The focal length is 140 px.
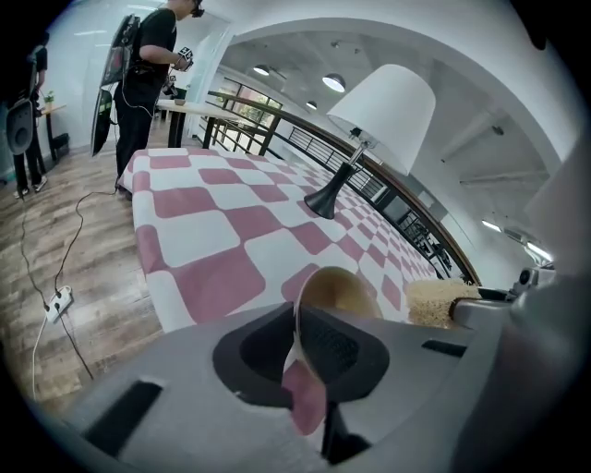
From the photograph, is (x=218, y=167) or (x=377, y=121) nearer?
(x=377, y=121)

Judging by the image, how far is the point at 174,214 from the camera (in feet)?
0.479

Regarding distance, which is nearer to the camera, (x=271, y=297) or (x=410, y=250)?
(x=271, y=297)

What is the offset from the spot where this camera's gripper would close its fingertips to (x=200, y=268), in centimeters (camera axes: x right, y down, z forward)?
(-10.5, -1.9, 1.6)

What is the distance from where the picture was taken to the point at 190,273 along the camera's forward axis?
4.58 inches

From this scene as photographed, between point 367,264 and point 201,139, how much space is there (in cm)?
325.3

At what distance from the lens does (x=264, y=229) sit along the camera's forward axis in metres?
0.212

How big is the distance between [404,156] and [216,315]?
1.102 ft

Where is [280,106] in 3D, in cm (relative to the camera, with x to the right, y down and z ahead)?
(-74.9, -649.6, 557.8)

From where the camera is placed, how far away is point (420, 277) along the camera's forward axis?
0.460 m

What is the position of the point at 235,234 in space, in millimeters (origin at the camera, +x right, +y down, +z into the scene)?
(-79, -1, 179)

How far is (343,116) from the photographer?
18.6 cm

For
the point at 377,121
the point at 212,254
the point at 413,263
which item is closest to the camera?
the point at 212,254

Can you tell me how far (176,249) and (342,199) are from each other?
569 millimetres

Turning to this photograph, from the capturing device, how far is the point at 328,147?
5921 mm

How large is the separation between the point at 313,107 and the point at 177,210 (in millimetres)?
7555

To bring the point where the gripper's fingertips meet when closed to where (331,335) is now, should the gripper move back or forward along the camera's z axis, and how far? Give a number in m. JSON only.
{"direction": "back", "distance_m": 0.037}

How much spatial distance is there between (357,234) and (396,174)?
698.5 centimetres

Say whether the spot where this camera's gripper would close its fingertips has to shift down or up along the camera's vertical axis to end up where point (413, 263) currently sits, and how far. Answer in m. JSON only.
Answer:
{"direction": "down", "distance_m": 0.081}

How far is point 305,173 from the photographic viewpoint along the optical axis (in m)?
0.561

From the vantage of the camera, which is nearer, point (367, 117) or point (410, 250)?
point (367, 117)

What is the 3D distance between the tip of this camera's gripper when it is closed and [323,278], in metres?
0.031

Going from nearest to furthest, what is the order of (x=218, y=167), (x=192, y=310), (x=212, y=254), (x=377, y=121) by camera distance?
(x=192, y=310), (x=212, y=254), (x=377, y=121), (x=218, y=167)

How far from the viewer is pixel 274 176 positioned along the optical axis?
0.377 m

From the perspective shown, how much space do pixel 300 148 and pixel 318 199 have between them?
1065 mm

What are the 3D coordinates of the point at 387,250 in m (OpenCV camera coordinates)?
(0.322, 0.057, 0.434)

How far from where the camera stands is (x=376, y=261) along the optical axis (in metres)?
0.330
